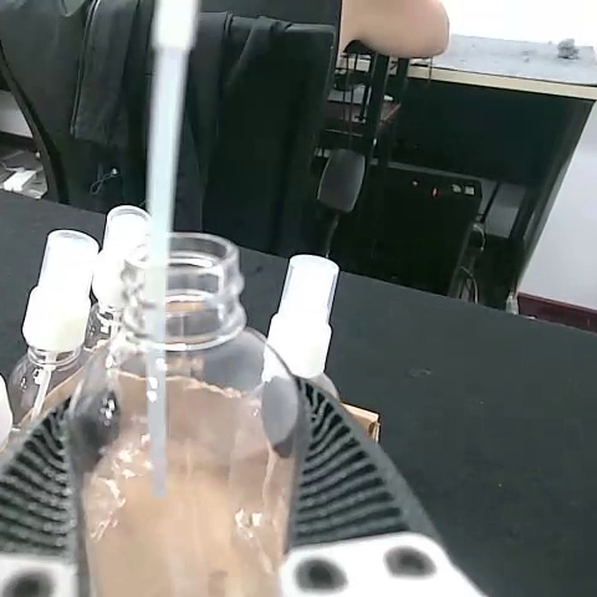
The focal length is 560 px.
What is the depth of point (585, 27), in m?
1.426
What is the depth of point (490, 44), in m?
1.604
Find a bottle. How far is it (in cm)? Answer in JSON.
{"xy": [57, 310], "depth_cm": 19.7}
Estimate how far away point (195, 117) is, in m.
0.652
